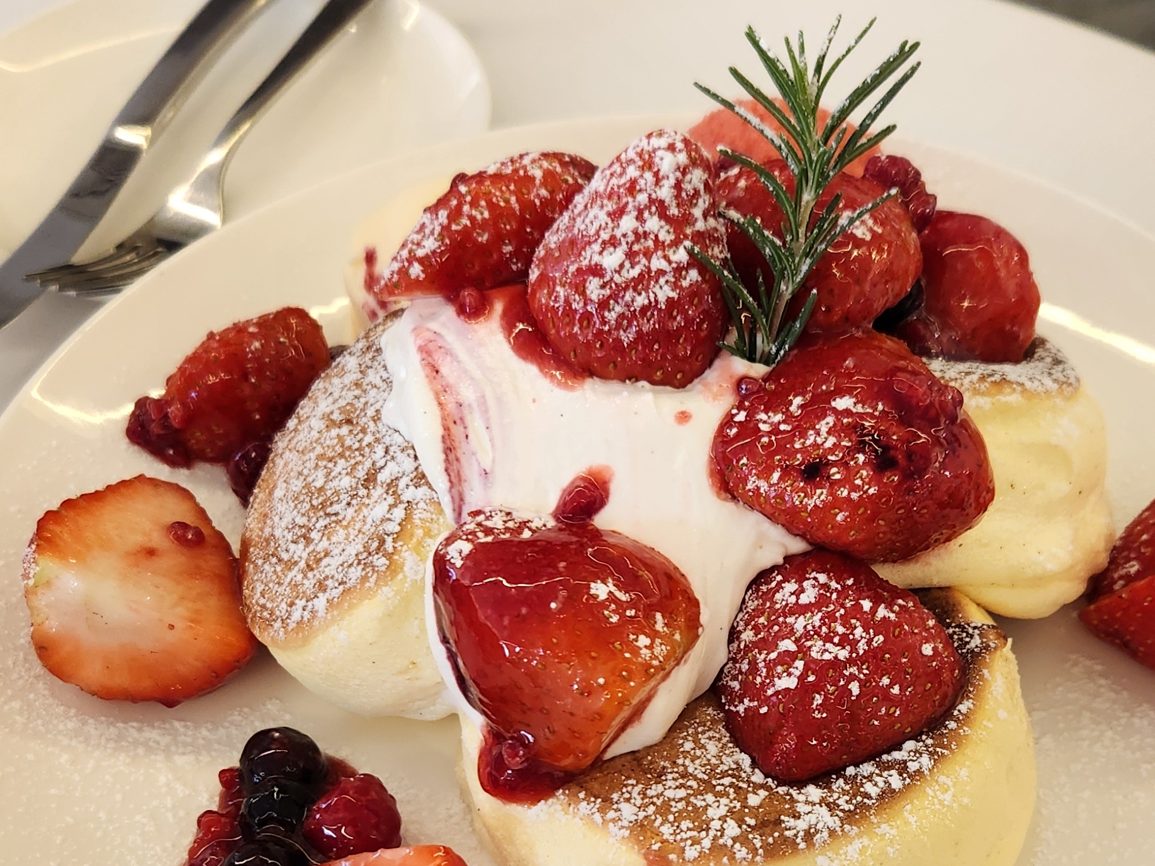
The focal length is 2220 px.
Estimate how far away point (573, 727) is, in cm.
39.1
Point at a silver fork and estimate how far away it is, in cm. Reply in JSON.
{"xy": [207, 179], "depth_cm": 54.9}
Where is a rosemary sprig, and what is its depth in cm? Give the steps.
Location: (809, 179)
Edges: (751, 362), (839, 17)
Apparent size = √((839 − 751)² + (362 − 17)²) = 356 px
True size ≈ 7.0 cm
Depth = focal length × true size ÷ apparent size = 2220 × 7.0 ÷ 356 = 43.7 cm
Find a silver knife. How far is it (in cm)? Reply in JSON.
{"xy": [134, 131], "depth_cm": 54.5}
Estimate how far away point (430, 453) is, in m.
0.436
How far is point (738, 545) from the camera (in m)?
0.419
